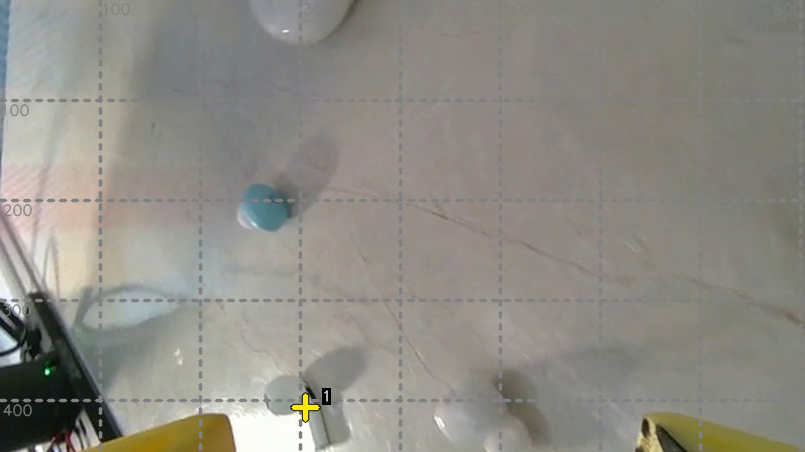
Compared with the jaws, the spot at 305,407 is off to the left.
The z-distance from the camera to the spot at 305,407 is 0.228 m.
